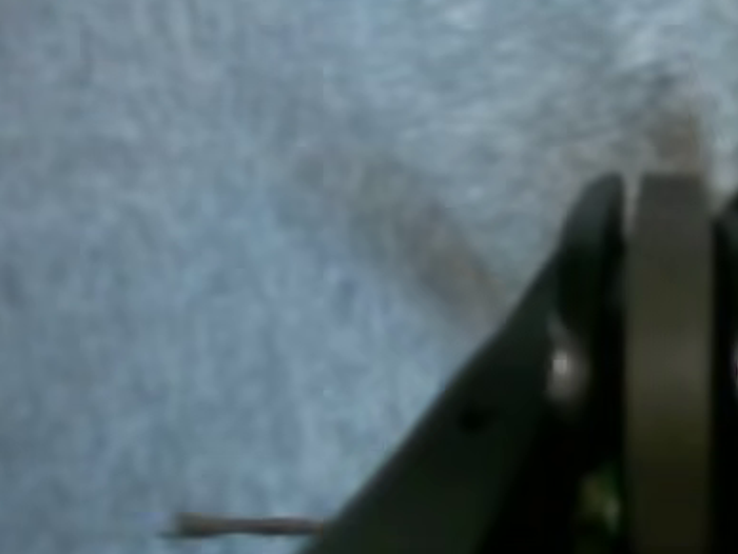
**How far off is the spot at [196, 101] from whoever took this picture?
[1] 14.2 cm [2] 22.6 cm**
[2]

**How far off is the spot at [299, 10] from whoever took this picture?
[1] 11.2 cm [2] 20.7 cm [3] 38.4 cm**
[2]

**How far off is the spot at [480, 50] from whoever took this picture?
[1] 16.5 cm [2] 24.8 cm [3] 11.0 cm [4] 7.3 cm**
[1]

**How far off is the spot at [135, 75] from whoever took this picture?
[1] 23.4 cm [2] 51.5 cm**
[1]

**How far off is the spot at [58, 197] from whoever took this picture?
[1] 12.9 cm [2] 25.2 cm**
[2]

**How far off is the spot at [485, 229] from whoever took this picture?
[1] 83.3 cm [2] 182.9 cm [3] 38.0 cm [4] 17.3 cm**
[4]

